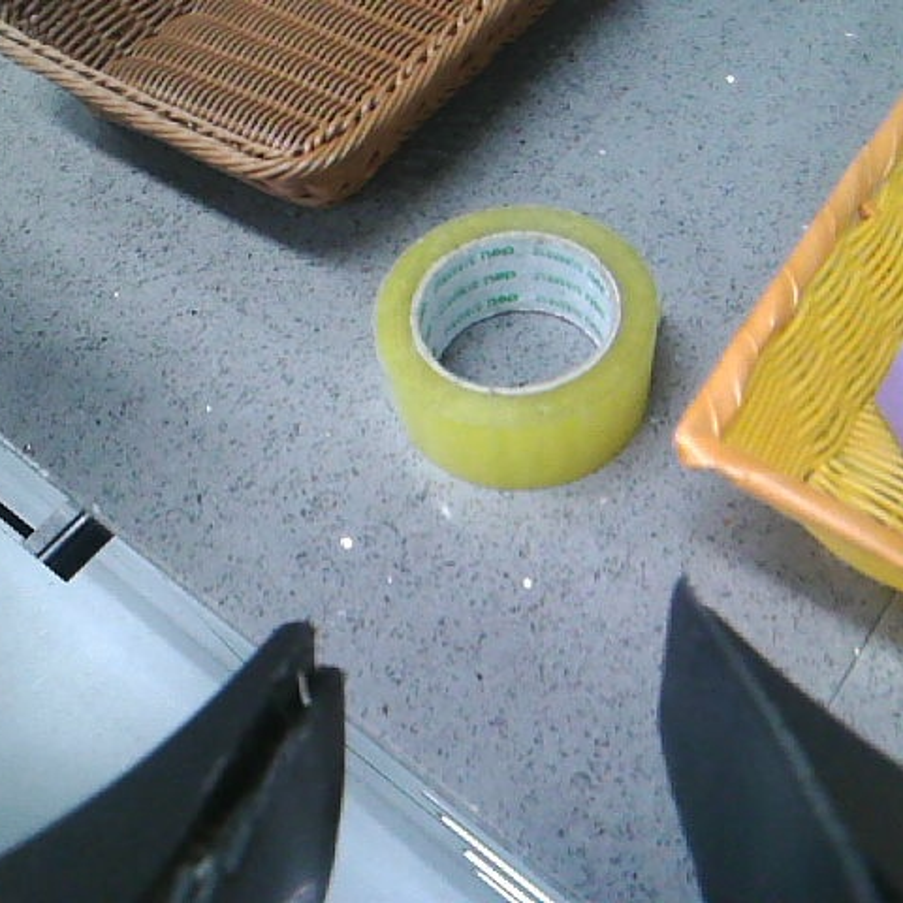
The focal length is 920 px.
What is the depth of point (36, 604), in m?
1.295
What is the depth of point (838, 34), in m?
0.503
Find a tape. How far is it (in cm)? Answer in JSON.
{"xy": [497, 262], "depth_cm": 39.3}
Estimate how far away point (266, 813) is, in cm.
8.2
